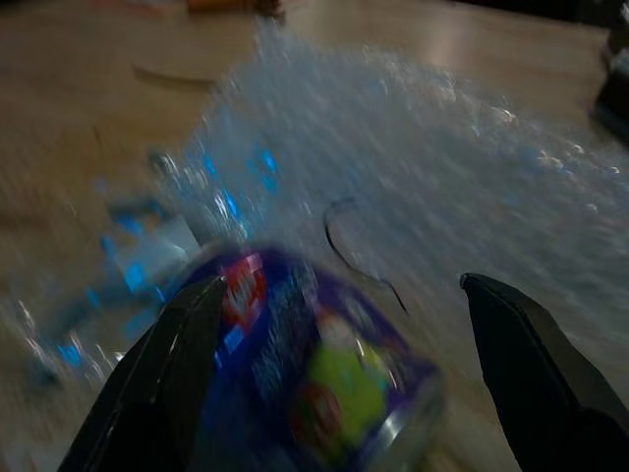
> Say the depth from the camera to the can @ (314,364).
120 mm
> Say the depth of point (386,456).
106 mm
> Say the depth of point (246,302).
137 mm
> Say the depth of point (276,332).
129 mm
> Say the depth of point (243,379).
122 mm
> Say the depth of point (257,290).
141 mm
